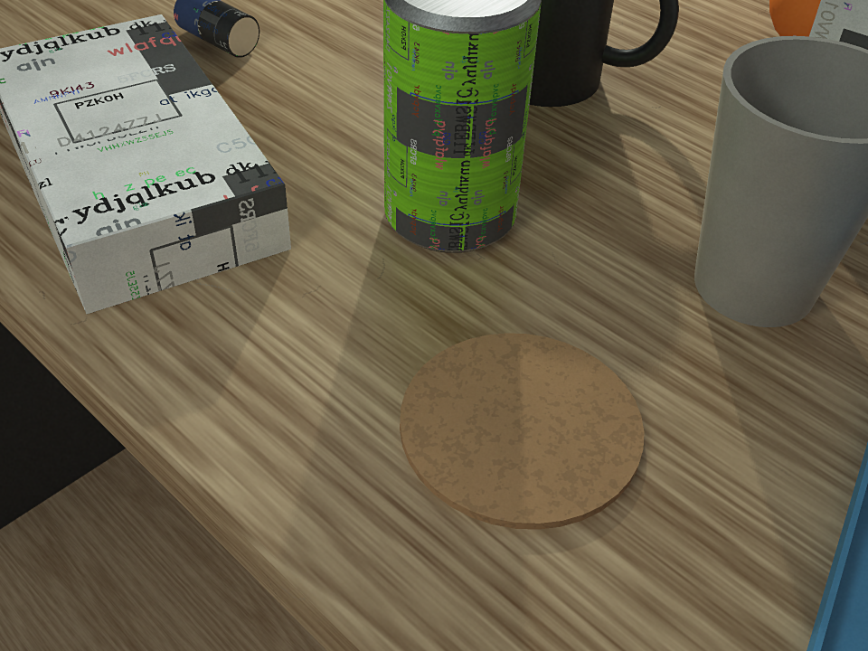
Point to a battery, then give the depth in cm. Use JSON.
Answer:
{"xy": [219, 24], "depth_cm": 57.6}

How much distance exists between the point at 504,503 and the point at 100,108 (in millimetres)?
280

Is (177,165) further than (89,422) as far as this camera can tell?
No

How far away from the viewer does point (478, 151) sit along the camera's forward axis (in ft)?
1.392

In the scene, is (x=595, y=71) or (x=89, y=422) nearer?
(x=595, y=71)

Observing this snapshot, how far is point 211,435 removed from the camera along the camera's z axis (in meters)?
0.386

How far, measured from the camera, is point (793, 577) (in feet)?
1.144

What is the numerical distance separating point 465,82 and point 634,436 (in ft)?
0.522

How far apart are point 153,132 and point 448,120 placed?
14.9 centimetres

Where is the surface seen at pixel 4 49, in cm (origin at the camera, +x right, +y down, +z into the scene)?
(-22.7, -14.6, 51.3)

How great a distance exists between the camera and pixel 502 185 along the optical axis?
446 millimetres

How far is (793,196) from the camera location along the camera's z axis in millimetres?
380

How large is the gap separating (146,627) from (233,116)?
74.7cm

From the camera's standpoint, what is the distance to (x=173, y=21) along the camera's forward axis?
0.621 m

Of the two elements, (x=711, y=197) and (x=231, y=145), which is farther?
(x=231, y=145)

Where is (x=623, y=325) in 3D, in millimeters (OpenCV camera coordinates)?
(85, 0, 438)

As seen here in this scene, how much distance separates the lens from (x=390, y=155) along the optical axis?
1.465 ft

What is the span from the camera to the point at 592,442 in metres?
0.384

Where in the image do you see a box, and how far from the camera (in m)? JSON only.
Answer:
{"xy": [137, 161], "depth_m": 0.446}
